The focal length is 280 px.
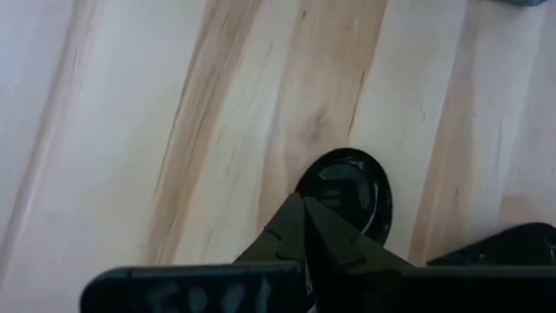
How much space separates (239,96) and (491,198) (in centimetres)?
15.1

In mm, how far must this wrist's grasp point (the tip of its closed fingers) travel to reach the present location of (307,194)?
28

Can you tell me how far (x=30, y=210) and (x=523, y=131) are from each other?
25.9 cm

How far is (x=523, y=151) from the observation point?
16.1 cm

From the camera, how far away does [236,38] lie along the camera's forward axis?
138 mm

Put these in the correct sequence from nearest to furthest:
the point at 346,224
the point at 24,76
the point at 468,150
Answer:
the point at 346,224 < the point at 24,76 < the point at 468,150

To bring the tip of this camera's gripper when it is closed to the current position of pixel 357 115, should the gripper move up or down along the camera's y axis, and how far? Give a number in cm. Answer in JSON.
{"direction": "up", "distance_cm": 4.2}

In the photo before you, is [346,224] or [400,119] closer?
[346,224]

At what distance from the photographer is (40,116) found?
12.6cm

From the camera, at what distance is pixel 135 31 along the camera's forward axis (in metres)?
0.132

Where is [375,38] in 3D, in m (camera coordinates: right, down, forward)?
(0.050, -0.064, 0.148)

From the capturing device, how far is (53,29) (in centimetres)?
12.7

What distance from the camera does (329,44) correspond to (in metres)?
0.145

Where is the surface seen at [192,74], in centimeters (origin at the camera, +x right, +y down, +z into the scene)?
(-4.2, -4.1, 13.5)

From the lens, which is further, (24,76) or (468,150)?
(468,150)

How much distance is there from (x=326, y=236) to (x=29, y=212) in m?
0.136

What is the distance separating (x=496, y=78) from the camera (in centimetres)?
15.8

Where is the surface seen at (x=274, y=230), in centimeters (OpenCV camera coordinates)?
(-0.2, 1.9, 7.5)

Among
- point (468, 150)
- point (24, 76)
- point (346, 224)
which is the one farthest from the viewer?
point (468, 150)

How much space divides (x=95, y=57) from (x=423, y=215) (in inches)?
7.18

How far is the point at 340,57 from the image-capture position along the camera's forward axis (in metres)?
0.145

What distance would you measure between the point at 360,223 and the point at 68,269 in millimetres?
139

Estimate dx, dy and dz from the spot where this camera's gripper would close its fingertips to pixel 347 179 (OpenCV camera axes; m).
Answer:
(0.023, -0.009, 0.029)

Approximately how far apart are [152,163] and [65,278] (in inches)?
2.60

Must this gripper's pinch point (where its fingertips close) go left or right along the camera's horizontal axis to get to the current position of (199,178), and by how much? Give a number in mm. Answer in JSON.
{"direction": "left", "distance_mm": 49}

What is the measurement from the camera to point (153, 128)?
13.3 centimetres
